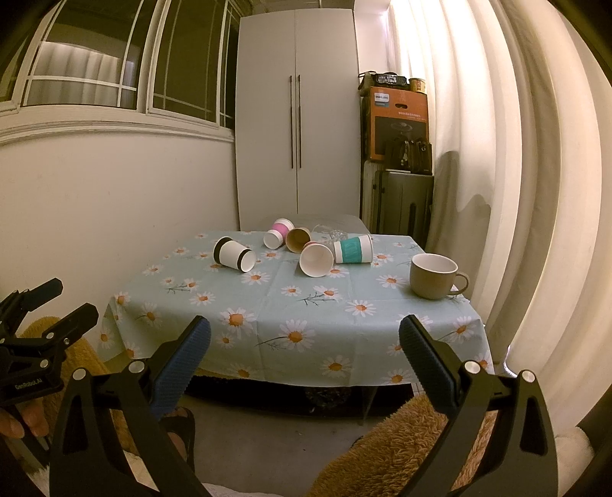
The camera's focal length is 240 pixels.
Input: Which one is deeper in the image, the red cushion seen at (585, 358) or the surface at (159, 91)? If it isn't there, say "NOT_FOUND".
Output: NOT_FOUND
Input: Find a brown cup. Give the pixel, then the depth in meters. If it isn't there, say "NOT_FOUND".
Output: (297, 239), 0.653 m
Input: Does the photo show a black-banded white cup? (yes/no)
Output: yes
